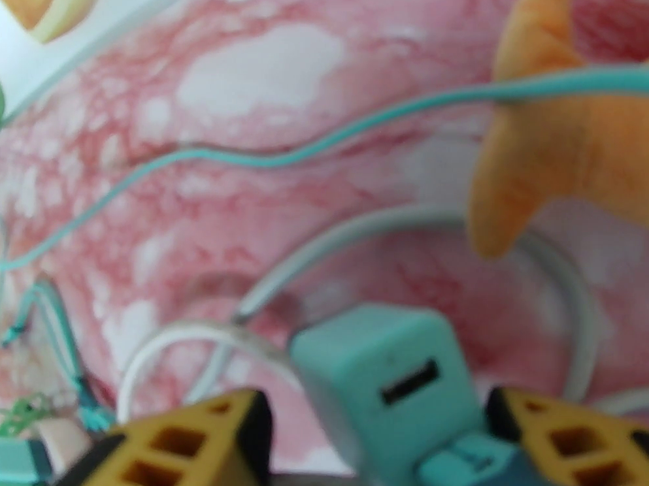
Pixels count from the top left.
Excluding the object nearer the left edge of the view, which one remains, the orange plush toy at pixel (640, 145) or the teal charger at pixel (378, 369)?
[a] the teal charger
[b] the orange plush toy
[b] the orange plush toy
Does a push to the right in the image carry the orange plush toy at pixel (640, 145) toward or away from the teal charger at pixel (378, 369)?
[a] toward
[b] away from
[b] away from
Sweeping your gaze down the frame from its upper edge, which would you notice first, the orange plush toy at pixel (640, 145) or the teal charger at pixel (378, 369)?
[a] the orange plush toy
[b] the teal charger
[a] the orange plush toy
